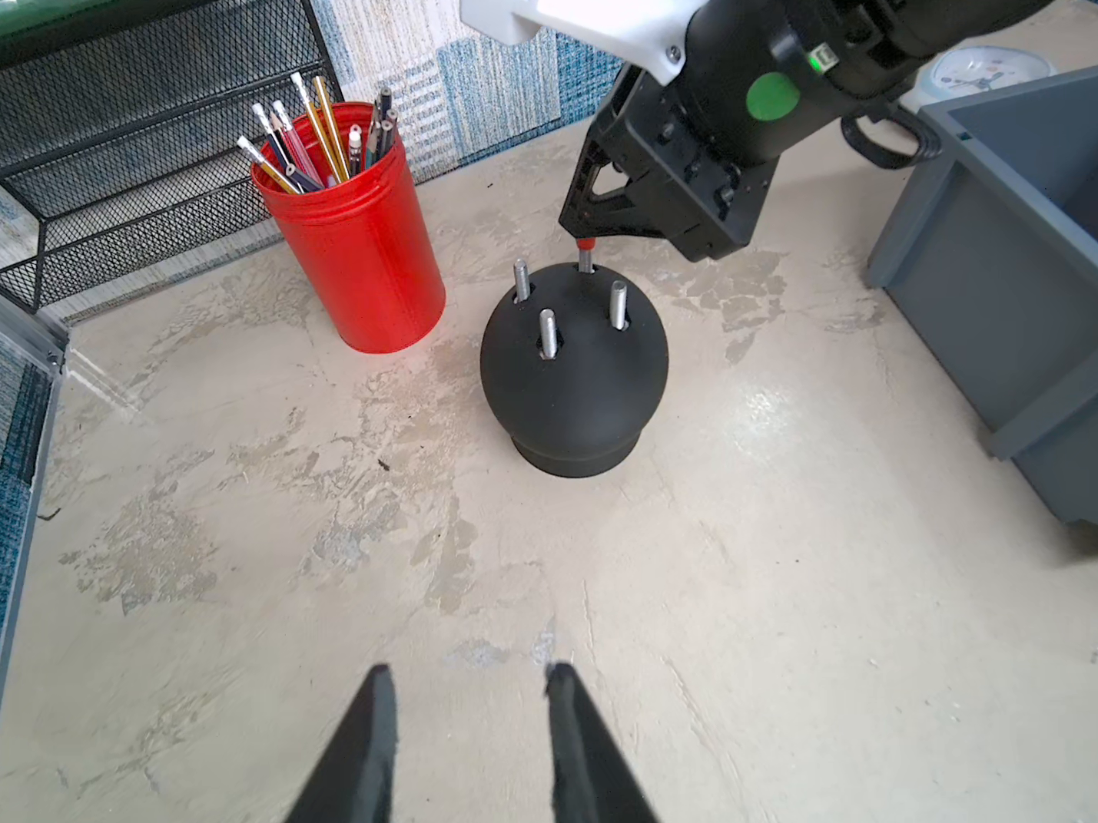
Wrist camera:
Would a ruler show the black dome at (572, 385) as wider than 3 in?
Yes.
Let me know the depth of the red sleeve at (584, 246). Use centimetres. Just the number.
28.5
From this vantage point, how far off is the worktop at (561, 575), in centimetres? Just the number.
32.1
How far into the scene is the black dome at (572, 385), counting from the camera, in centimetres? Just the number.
27.8
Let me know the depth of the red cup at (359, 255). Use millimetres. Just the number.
369
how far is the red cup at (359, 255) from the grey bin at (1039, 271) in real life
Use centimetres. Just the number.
39.2
